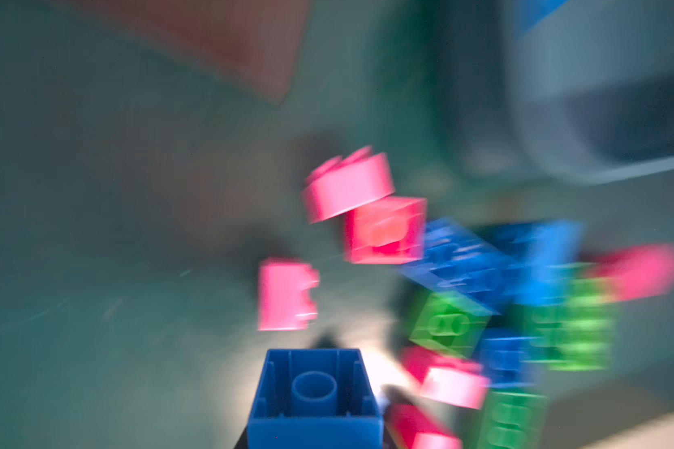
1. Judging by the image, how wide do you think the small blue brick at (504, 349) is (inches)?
Around 1.7 in, I'd say.
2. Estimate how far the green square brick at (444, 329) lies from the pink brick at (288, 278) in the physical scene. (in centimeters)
roughly 10.7 cm
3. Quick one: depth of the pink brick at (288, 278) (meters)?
About 0.141 m from the camera.
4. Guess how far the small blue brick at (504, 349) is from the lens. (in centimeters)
Depth: 18.5 cm.
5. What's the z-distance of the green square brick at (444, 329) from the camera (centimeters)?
About 17.4 cm from the camera.
